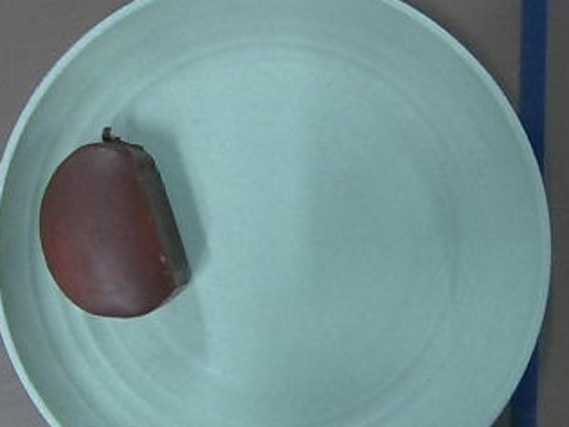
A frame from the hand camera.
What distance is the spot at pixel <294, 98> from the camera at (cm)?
The spot at pixel <294, 98> sits 31.7cm from the camera.
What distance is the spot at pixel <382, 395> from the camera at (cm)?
The spot at pixel <382, 395> sits 31.9cm from the camera.
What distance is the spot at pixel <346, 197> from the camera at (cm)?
The spot at pixel <346, 197> sits 31.8cm from the camera.
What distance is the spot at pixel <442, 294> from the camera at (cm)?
The spot at pixel <442, 294> sits 31.7cm from the camera.
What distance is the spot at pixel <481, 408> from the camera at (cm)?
The spot at pixel <481, 408> sits 30.2cm from the camera.
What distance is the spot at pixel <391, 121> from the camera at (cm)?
The spot at pixel <391, 121> sits 31.6cm from the camera.
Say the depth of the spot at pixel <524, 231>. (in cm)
The z-distance from the camera to the spot at pixel <524, 231> is 30.0cm.
